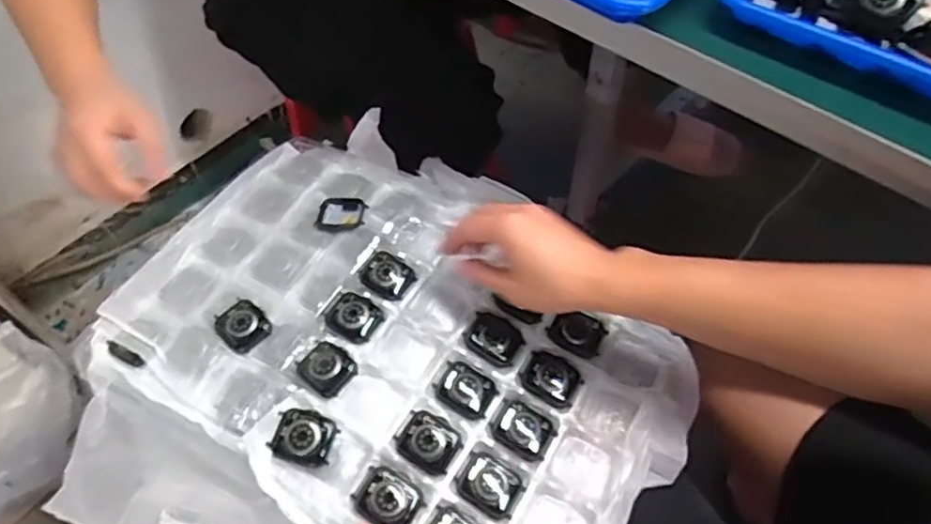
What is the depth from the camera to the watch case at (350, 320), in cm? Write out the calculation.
Edges: (333, 301), (374, 332)
Real size across the view ≈ 4.4 cm
Apparent size = √((374 − 333)² + (332 − 301)²) = 51 px
Focal length ≈ 650 px
Distance from the camera = focal length × real size / apparent size = 650 × 4.4 / 51 = 56.1 cm
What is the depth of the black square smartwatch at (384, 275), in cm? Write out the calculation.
Edges: (367, 260), (407, 291)
Real size across the view ≈ 4.6 cm
Apparent size = √((407 − 367)² + (291 − 260)²) = 51 px
Distance from the camera = focal length × real size / apparent size = 650 × 4.6 / 51 = 58.6 cm
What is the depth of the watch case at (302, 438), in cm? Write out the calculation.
Edges: (276, 428), (331, 446)
Real size across the view ≈ 4.4 cm
Apparent size = √((331 − 276)² + (446 − 428)²) = 58 px
Distance from the camera = focal length × real size / apparent size = 650 × 4.4 / 58 = 49.3 cm
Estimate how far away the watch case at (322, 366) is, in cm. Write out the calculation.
Edges: (344, 349), (309, 387)
Real size across the view ≈ 4.2 cm
Apparent size = √((344 − 309)² + (387 − 349)²) = 52 px
Distance from the camera = focal length × real size / apparent size = 650 × 4.2 / 52 = 52.5 cm
